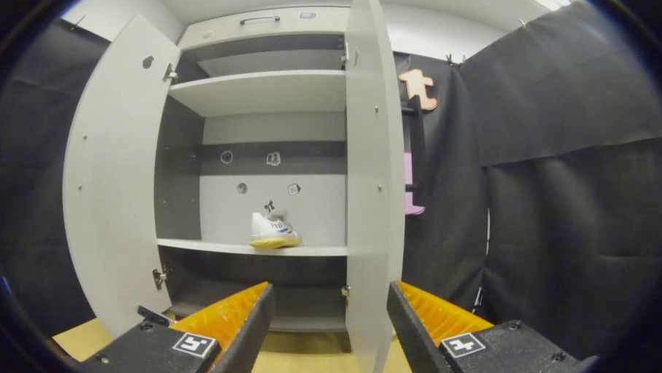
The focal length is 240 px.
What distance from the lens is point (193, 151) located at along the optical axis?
66.0cm

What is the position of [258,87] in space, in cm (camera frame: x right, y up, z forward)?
(-18.8, 29.7, 54.0)

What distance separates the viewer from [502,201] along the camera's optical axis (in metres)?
0.86

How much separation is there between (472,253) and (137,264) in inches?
51.38

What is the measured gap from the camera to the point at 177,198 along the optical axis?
1.857ft

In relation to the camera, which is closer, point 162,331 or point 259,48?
point 162,331

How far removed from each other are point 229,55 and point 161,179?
452 millimetres

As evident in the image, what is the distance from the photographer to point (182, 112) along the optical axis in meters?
0.57

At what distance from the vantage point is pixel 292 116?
2.464 ft

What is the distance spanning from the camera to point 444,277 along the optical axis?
0.97 meters

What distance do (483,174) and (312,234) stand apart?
901 mm

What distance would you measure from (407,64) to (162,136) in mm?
1206

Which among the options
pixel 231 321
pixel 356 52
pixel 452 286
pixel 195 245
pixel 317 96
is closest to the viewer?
pixel 231 321

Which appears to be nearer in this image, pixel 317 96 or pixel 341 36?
pixel 341 36

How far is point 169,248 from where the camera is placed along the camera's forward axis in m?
0.49

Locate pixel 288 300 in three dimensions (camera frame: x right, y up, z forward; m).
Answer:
(-0.115, -0.347, 0.552)

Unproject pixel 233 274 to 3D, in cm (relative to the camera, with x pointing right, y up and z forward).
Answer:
(-32.4, -32.6, 67.0)

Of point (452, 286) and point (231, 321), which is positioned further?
point (452, 286)

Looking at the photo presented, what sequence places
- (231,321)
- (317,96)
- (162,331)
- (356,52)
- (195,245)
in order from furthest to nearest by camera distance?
(317,96) > (195,245) > (356,52) > (231,321) > (162,331)

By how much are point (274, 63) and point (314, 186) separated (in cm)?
48.0

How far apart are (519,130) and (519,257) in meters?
0.62

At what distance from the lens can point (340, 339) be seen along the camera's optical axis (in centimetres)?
50.5

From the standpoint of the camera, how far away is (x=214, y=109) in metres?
0.66
